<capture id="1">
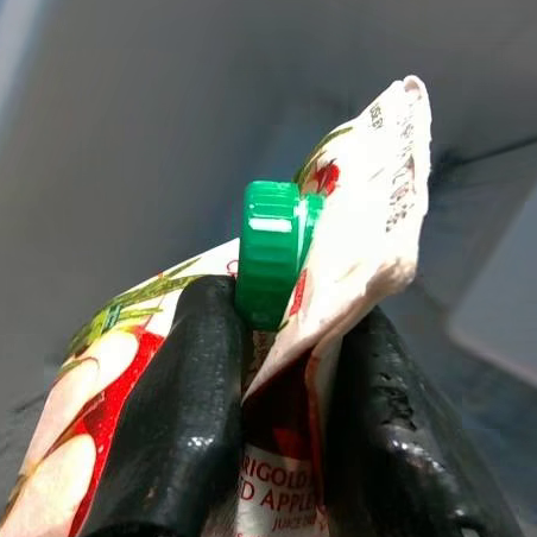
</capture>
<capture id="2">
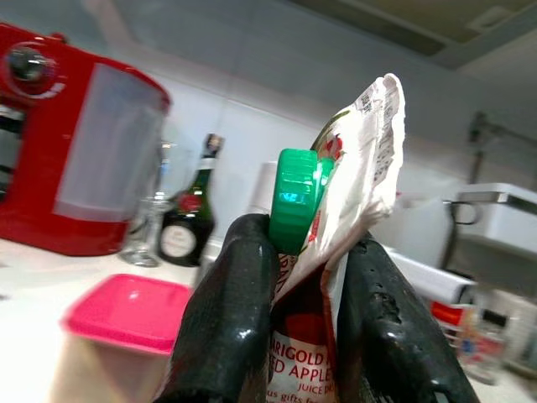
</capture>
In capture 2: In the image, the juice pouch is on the right.
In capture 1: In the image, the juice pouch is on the left.
